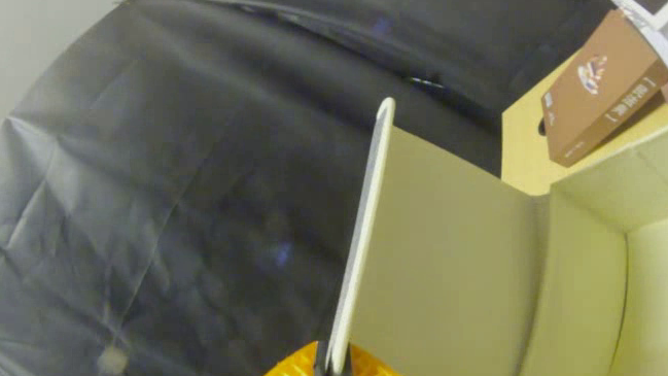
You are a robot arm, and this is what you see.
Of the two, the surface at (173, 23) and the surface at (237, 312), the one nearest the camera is the surface at (237, 312).
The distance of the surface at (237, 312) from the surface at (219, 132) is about 45.9 centimetres.
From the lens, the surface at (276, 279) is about 63.8 centimetres away.
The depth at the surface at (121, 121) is 71.8 centimetres.
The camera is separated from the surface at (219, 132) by 74.9 centimetres.
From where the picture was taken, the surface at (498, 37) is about 72.6 centimetres away.
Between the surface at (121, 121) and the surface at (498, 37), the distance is 99.0 centimetres.
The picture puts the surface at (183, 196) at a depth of 67.2 centimetres.
